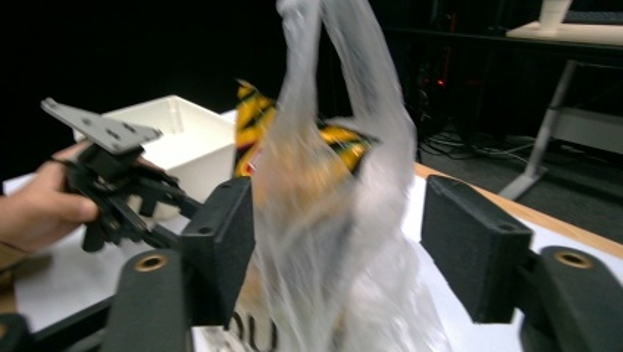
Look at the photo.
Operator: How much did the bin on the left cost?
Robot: I can't tell its price from the photo.
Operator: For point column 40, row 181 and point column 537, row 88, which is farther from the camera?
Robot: point column 537, row 88
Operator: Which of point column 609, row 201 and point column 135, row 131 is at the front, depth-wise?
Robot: Should be point column 135, row 131.
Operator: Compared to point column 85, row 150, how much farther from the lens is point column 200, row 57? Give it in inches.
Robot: By about 33.1 inches.
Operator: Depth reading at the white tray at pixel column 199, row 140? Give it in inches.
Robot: Roughly 25.1 inches from the viewpoint.
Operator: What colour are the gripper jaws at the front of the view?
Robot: The gripper jaws are black.
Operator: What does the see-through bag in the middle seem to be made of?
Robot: It seems to be made of thin, translucent plastic.
